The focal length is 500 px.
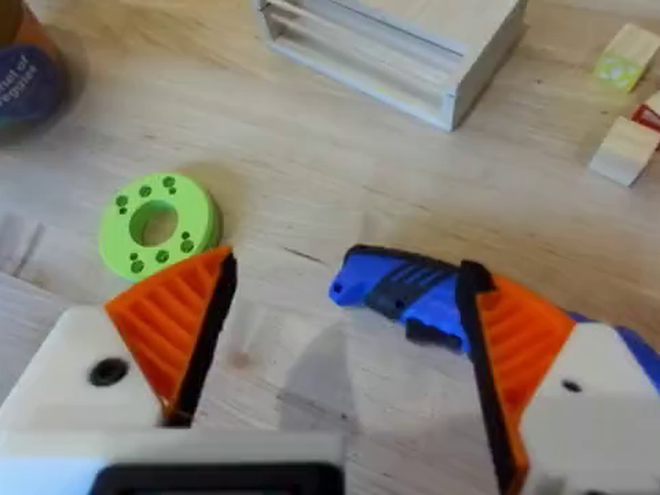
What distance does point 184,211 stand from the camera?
0.371 m

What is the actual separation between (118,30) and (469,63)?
1.097 feet

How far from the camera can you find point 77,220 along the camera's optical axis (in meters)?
0.405

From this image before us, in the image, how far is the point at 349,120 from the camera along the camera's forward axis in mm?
402

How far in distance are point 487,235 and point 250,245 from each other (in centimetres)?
17.1

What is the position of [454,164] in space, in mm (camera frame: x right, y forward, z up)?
(93, 375, 62)

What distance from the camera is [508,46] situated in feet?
1.291

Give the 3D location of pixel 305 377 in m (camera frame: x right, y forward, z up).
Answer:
(-0.016, 0.334, -0.086)

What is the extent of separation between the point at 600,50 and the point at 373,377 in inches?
12.22

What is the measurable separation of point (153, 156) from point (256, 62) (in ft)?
0.395

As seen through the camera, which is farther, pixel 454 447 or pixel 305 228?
pixel 305 228

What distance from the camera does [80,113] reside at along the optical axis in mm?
445

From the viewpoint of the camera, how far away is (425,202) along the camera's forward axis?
36.7 cm

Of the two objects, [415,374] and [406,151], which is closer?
[415,374]

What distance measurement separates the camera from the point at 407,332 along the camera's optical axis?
313 millimetres

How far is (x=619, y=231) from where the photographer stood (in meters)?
0.339

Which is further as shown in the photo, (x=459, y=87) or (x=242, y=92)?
(x=242, y=92)
